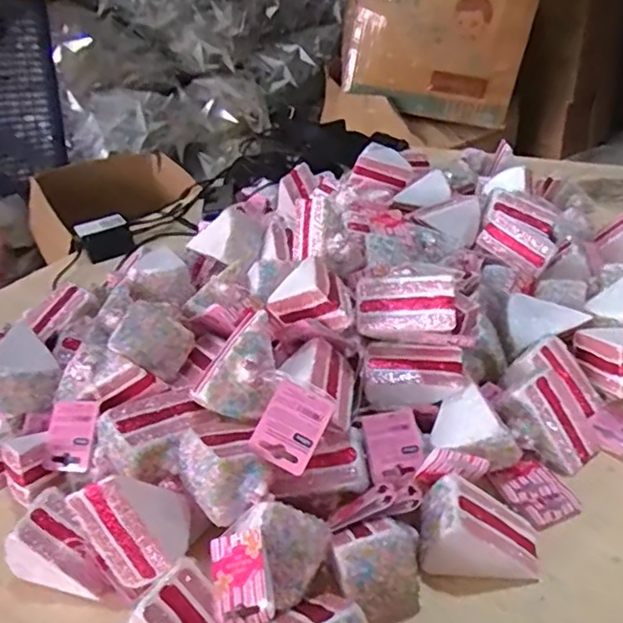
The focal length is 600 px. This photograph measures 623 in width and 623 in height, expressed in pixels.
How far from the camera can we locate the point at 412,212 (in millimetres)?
737

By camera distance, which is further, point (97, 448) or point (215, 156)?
point (215, 156)

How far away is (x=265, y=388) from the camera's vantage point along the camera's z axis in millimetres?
448

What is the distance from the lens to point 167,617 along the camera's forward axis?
376mm

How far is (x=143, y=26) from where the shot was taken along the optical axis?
6.310ft

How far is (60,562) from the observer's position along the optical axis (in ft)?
1.417

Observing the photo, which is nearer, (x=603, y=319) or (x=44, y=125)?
(x=603, y=319)

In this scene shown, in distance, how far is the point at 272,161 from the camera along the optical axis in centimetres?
108.3

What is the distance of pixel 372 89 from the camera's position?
6.737 feet

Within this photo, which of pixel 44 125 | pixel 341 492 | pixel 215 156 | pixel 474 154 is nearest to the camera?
pixel 341 492

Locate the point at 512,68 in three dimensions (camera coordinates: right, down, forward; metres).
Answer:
(0.679, -0.819, 2.042)

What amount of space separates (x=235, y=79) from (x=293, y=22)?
0.554 m

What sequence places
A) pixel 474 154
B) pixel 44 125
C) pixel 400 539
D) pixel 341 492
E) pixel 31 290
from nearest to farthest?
pixel 400 539 → pixel 341 492 → pixel 31 290 → pixel 474 154 → pixel 44 125

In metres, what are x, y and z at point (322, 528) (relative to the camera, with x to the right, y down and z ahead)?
(0.008, 0.149, 0.410)

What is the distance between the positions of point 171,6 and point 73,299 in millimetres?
1745

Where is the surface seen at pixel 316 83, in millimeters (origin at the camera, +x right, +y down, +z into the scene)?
(21, -1027, 2736)

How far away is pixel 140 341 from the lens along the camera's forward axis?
1.630 ft

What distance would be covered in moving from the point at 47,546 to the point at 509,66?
208.3 cm

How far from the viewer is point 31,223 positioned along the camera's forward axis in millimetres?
1474

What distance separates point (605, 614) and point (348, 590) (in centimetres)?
18.2

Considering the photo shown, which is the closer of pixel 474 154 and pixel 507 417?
pixel 507 417

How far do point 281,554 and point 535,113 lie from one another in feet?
8.336

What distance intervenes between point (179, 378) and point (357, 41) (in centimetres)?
176.8
